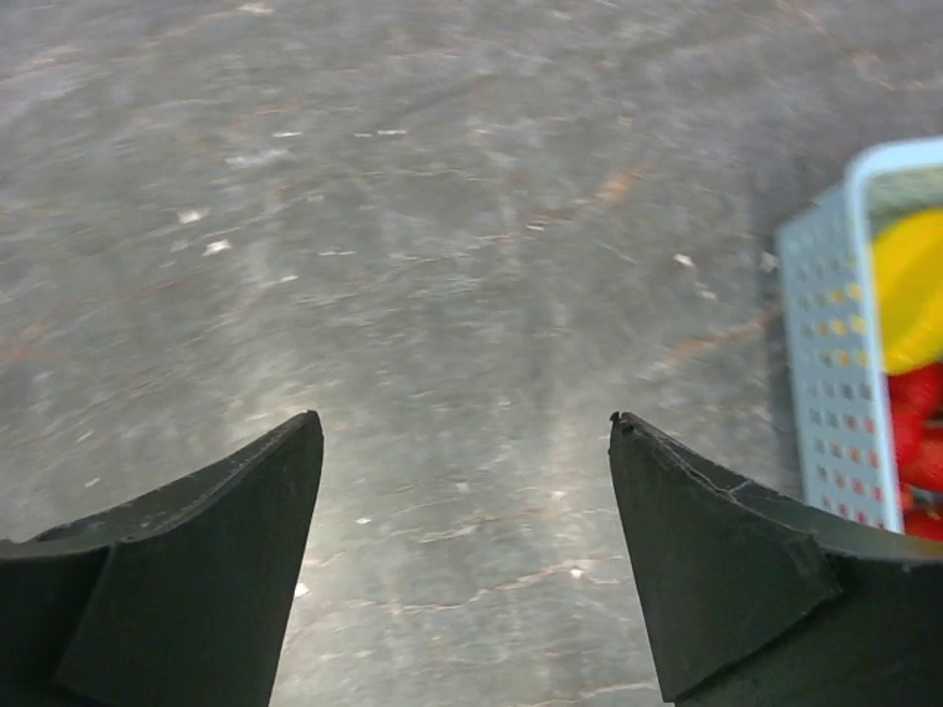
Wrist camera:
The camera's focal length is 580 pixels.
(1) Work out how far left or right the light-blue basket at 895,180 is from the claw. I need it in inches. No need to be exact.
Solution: Right 7 inches
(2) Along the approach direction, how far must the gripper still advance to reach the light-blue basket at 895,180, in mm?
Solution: About 135 millimeters
